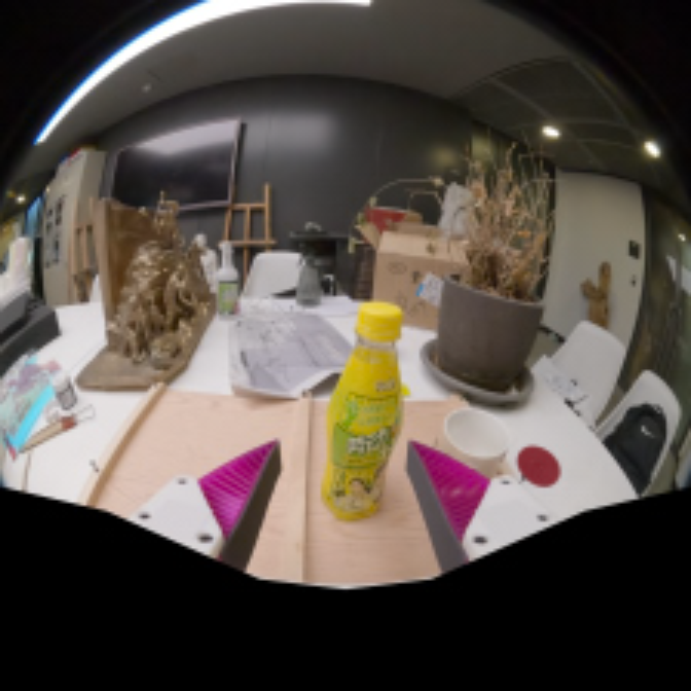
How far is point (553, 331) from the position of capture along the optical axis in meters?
3.138

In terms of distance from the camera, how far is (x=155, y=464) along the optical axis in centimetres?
26.8

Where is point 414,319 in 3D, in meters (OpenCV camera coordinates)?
(0.208, -0.076, 0.796)

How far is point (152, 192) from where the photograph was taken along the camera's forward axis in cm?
171.6

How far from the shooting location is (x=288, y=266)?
5.652 ft

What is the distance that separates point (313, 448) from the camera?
0.347 metres

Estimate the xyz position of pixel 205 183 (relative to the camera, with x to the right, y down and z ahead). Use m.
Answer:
(-1.248, -1.427, 1.823)

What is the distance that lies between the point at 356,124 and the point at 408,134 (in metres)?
0.523

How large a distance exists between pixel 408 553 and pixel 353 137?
8.930 feet

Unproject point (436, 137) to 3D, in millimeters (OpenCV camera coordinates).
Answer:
(917, -2099, 1995)

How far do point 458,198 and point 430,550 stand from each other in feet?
7.522

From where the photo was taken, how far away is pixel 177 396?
0.408m

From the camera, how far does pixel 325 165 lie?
201.5 centimetres

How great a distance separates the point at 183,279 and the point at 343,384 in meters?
0.534

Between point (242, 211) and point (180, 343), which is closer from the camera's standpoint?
point (180, 343)

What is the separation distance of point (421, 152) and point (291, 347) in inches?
99.58

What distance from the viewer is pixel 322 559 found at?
201 mm

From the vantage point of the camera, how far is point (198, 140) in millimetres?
1598

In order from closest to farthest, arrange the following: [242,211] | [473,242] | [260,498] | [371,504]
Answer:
[260,498] < [371,504] < [473,242] < [242,211]

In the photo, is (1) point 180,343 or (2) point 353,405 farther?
(1) point 180,343

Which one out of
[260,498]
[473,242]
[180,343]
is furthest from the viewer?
[180,343]

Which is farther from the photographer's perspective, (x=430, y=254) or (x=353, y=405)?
(x=430, y=254)

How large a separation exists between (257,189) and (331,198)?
0.675 m
